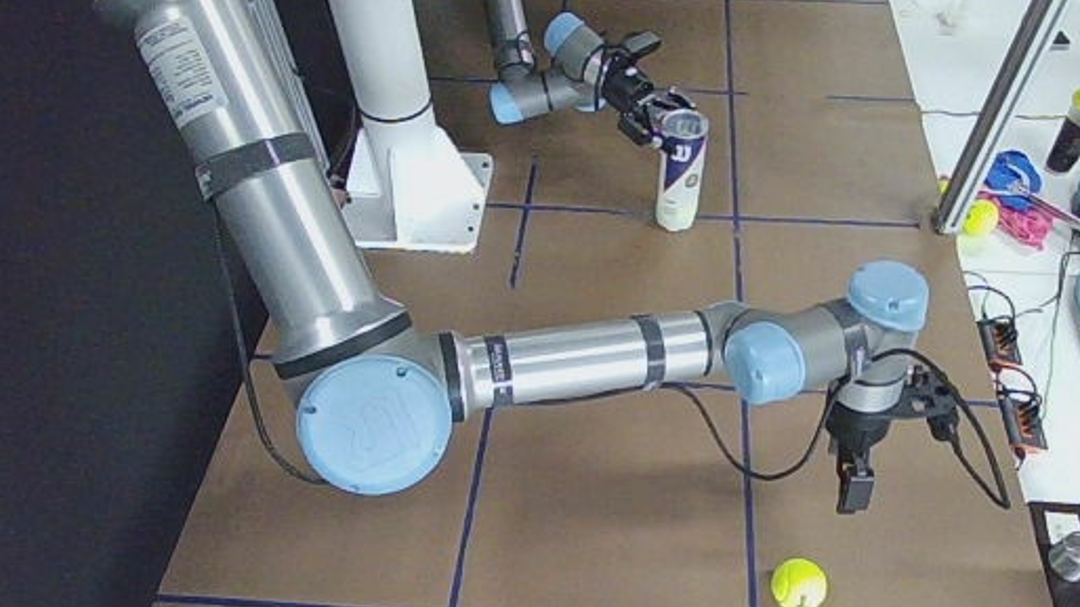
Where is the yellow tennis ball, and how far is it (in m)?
(799, 584), 0.986 m
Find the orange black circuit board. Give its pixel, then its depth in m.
(999, 335), 1.380 m
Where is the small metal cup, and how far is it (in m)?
(1078, 555), 1.082 m
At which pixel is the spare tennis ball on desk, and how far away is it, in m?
(980, 217), 1.545 m
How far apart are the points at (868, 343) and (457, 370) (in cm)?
39.5
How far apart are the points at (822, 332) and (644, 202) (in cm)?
83.0
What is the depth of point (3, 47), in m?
0.79
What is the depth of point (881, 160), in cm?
156.6
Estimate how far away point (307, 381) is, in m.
0.59
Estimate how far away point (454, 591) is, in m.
1.04
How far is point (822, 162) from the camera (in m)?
1.56
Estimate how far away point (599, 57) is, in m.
1.30
